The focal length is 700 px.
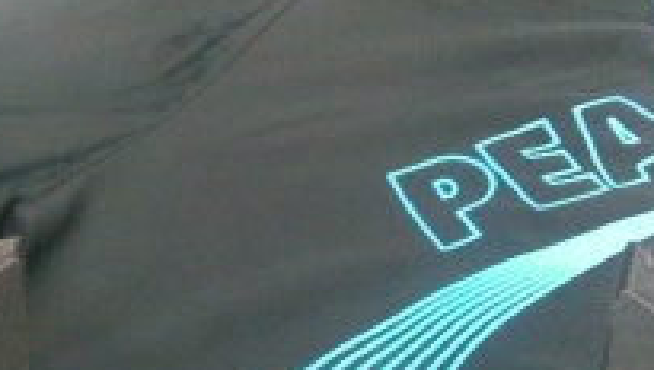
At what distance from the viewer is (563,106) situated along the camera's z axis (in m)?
0.277

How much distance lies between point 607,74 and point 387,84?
84 millimetres

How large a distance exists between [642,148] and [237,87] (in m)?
0.153

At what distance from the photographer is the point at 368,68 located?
11.66 inches

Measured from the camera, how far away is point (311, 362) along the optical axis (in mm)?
198

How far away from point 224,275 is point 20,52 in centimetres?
17.2

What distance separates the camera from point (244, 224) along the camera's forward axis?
236 millimetres

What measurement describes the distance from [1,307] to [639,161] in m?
0.232

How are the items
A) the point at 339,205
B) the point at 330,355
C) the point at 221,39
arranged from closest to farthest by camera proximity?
the point at 330,355
the point at 339,205
the point at 221,39

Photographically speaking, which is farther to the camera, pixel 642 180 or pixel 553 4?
pixel 553 4

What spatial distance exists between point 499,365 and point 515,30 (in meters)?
0.166

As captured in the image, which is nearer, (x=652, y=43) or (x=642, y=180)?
(x=642, y=180)

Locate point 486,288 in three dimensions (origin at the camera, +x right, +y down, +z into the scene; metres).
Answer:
(0.048, 0.032, 0.216)

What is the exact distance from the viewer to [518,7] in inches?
12.54

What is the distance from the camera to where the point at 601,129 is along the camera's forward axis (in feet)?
0.879

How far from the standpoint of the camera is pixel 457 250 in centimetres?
23.0

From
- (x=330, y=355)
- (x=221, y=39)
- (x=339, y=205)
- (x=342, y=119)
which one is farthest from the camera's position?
(x=221, y=39)

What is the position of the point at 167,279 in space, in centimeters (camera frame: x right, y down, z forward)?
(-5.2, 3.1, 21.9)

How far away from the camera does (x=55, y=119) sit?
0.276 metres

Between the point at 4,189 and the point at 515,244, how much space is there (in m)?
0.180

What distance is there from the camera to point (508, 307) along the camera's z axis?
211 millimetres

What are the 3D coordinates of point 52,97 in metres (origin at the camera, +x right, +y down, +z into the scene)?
(-0.117, -0.038, 0.289)

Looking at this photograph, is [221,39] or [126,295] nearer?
[126,295]
